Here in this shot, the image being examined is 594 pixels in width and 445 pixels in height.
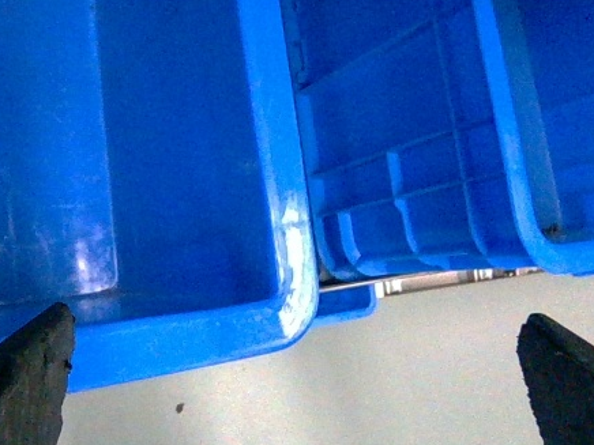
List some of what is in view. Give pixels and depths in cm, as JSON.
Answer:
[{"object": "blue crate", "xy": [270, 212], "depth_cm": 17.9}]

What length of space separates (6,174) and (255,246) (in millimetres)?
180

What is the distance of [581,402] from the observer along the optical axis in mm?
88

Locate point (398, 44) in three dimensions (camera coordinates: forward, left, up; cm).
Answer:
(29.3, -5.4, 9.5)

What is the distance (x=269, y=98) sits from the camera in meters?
0.188

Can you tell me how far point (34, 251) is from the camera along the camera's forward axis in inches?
11.35

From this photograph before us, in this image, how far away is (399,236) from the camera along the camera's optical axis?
0.309 metres

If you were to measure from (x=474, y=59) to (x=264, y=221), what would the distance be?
0.456ft

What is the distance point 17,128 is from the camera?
11.49 inches

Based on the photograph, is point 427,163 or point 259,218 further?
point 427,163

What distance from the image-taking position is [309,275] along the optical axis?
182 millimetres

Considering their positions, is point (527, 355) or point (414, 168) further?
point (414, 168)

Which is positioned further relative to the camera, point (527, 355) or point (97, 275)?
point (97, 275)

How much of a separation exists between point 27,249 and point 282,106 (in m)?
0.180

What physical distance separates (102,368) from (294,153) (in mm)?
96

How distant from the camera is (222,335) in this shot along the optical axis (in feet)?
0.531

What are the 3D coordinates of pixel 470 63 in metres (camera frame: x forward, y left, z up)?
(0.257, -0.080, 0.074)

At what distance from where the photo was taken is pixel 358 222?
336 mm
